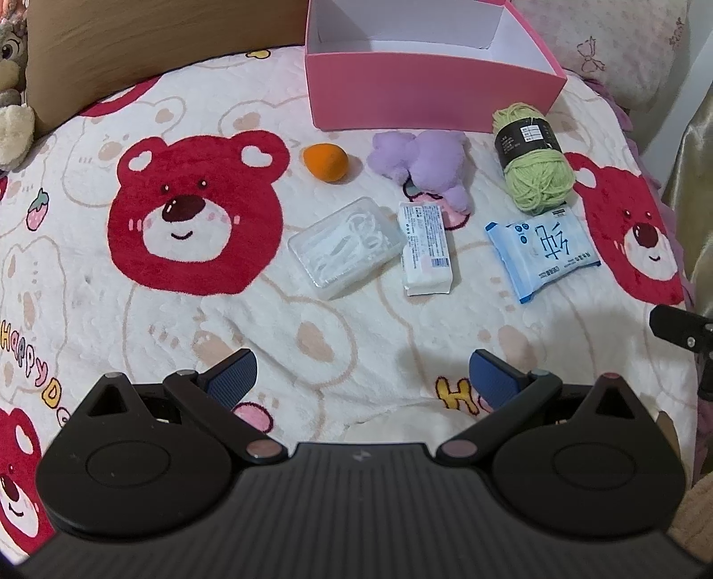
**Question:** How far does the camera sit from the spot at pixel (511, 419)?
**Answer:** It's about 2.7 in away.

**Question:** Less than 1 in between the lens and the spot at pixel (228, 468)?
**Answer:** No

**Question:** I need to know: is the spot at pixel (95, 367) nearer the camera than the spot at pixel (497, 12) is?
**Answer:** Yes

